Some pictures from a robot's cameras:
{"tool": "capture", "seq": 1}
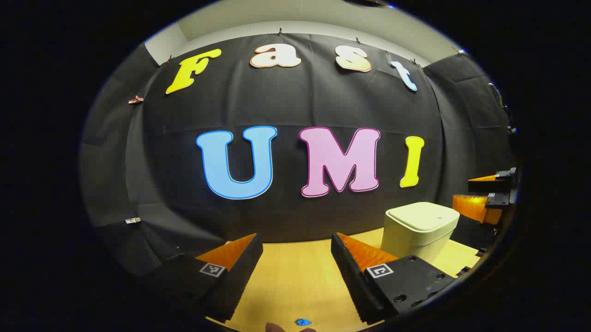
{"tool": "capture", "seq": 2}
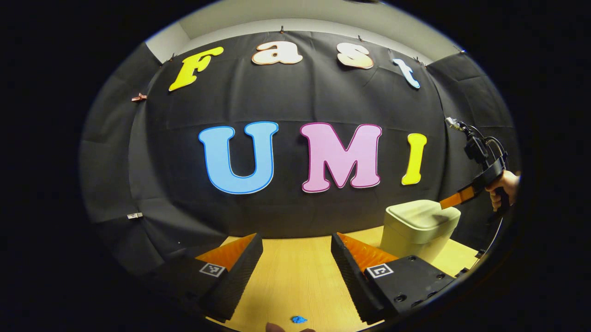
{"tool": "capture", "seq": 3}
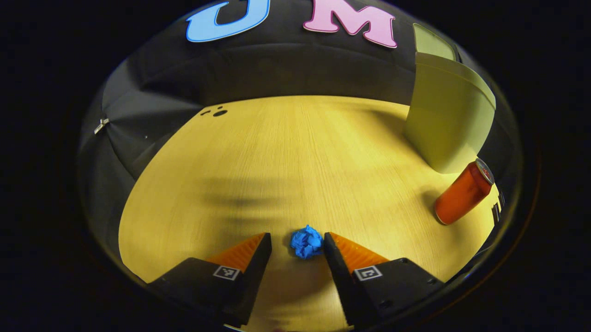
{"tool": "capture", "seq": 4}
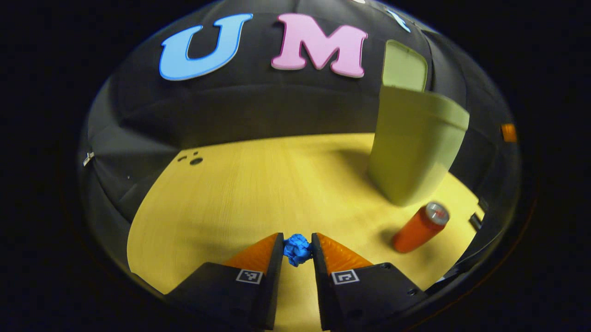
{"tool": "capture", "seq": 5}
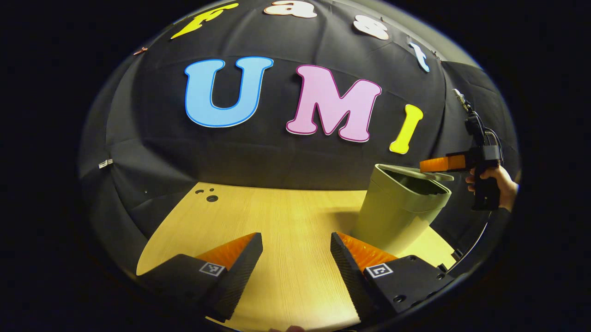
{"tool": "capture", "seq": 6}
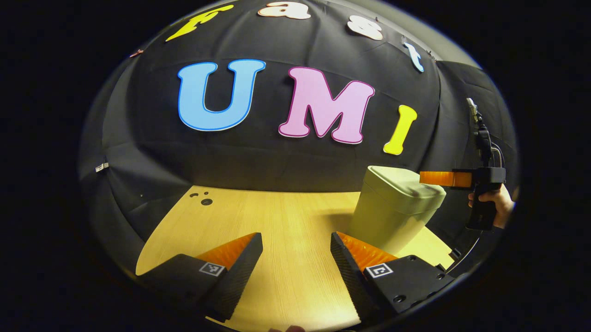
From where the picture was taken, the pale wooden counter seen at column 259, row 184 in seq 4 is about 14.8 inches away.
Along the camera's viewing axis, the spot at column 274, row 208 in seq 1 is 15.7 inches out.
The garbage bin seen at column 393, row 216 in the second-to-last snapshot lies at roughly 10.8 inches from the camera.
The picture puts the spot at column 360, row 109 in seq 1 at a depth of 15.0 inches.
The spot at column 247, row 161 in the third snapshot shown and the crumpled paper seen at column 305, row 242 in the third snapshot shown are 7.3 inches apart.
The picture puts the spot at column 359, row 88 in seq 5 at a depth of 18.5 inches.
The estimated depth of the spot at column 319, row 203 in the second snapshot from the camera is 16.4 inches.
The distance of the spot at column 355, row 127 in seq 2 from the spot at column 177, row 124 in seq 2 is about 21.3 inches.
